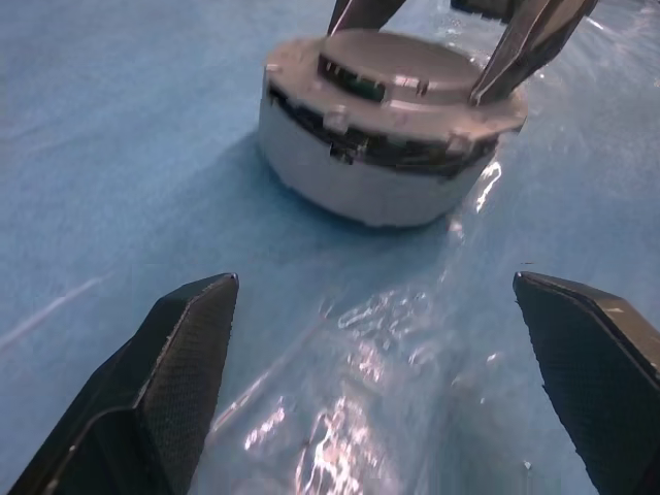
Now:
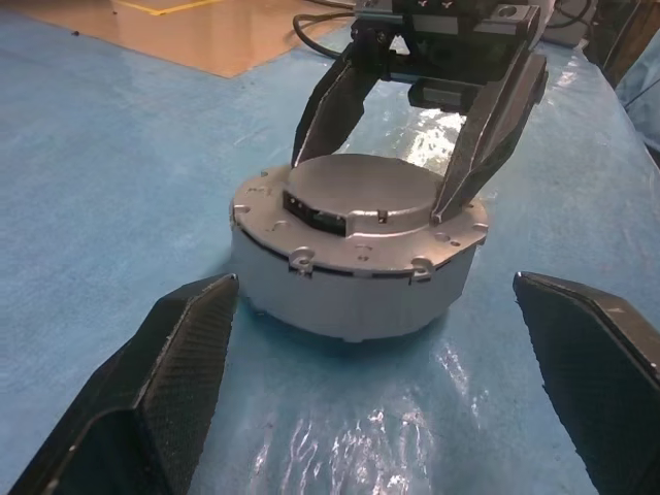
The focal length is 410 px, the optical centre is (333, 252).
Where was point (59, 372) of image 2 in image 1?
[124, 184]
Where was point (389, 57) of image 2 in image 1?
out of view
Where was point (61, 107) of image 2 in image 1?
out of view
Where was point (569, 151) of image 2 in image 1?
[621, 88]
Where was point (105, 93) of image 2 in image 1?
out of view
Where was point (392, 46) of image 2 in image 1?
out of view
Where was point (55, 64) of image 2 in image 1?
out of view
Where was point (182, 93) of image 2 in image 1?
out of view
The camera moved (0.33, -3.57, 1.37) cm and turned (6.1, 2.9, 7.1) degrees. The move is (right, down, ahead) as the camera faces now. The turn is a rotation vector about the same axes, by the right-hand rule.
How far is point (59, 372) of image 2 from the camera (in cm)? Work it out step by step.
In image 1: (124, 184)
Lens distortion: small
With the camera's turn undone = (124, 184) rotated by (-6.1, -2.9, -7.1) degrees = (95, 255)
Disparity in y = 255 − 372 = -117 px
Pixels from centre = 255 − 252 = 3 px
Depth = (focal length × move down − pixels from centre × move ahead) ÷ disparity = (410 × (-3.57) − 3 × 1.37) ÷ (-117) = (-1463.7 − 4.11) ÷ (-117) = -1467.81 ÷ (-117) = 12.5 cm
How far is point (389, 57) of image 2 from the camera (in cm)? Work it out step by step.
In image 1: out of view, so can't triangulate
Estimated depth ≈ 19.1 cm
